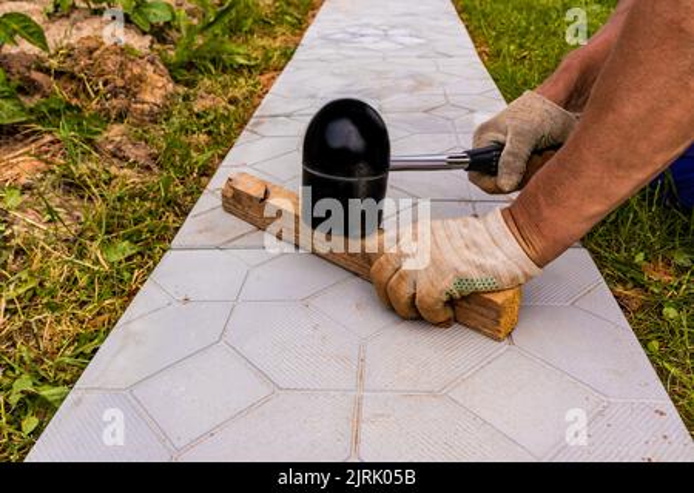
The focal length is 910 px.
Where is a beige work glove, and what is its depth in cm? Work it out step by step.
Pixel: (449, 265)
Edges: (375, 287), (518, 245)
Apparent size = √((518 - 375)² + (287 - 245)²) = 149 px
Physical size ≈ 13.3 cm
Depth = focal length × physical size / apparent size = 910 × 13.3 / 149 = 81.2 cm
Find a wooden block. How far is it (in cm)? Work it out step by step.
Pixel: (287, 222)
Edges: (222, 191), (515, 324)
Apparent size = √((515 - 222)² + (324 - 191)²) = 322 px
Physical size ≈ 34.5 cm
Depth = focal length × physical size / apparent size = 910 × 34.5 / 322 = 97.5 cm
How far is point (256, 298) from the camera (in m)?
0.902
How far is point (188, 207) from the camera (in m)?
1.095
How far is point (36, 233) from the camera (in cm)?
98.2
